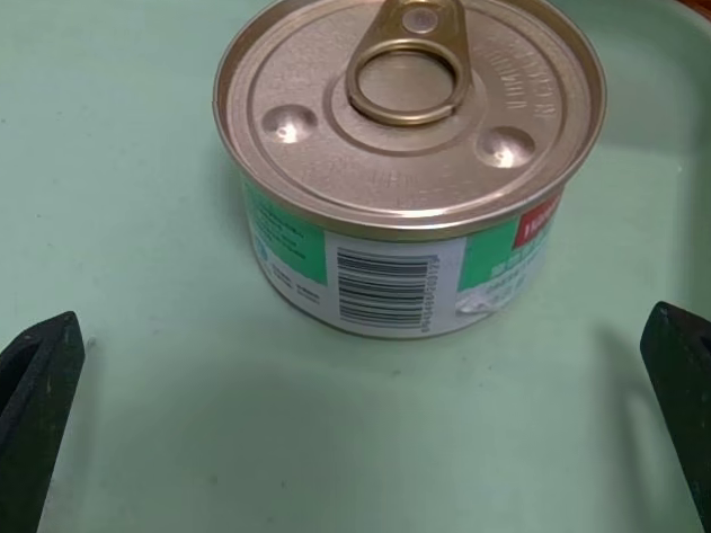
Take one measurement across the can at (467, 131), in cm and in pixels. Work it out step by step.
Real size ≈ 6.1 cm
Edges: (245, 197), (604, 91)
Size in pixels = √((604 - 245)² + (197 - 91)²) = 374 px
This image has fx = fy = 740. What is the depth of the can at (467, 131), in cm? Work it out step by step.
Depth = focal length · real size / size in pixels = 740 · 6.1 / 374 = 12.1 cm
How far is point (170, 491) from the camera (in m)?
0.136
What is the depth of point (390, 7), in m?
0.126
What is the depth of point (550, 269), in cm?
15.8
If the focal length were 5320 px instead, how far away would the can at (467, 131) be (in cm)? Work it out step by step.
Depth = focal length · real size / size in pixels = 5320 · 6.1 / 374 = 86.8 cm
